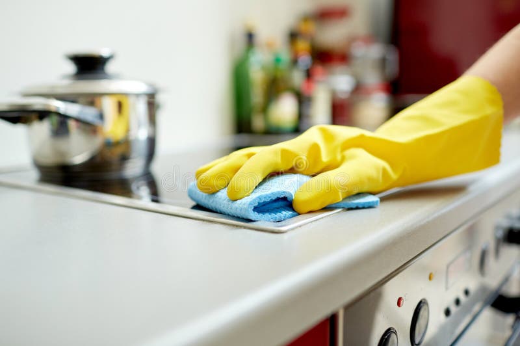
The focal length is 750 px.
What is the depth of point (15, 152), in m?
1.111
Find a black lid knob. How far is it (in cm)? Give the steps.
Position in the image: (91, 64)
Edges: (76, 66), (113, 56)
Size in the image = √((113 − 76)² + (66 − 56)²) = 38 px
Actual size ≈ 4.9 cm
Depth = focal length × actual size / size in the image = 750 × 4.9 / 38 = 96.7 cm
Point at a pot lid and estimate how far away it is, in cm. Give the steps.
Position in the image: (90, 79)
Edges: (21, 91), (151, 84)
Size in the image = √((151 − 21)² + (91 − 84)²) = 130 px
Actual size ≈ 16.2 cm
Depth = focal length × actual size / size in the image = 750 × 16.2 / 130 = 93.5 cm
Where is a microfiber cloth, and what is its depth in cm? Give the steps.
Position in the image: (271, 199)
Edges: (193, 199), (377, 198)
Size in the image = √((377 − 193)² + (199 − 198)²) = 184 px
Actual size ≈ 17.9 cm
Depth = focal length × actual size / size in the image = 750 × 17.9 / 184 = 73.0 cm
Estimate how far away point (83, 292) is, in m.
0.579
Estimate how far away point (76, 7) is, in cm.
117.1
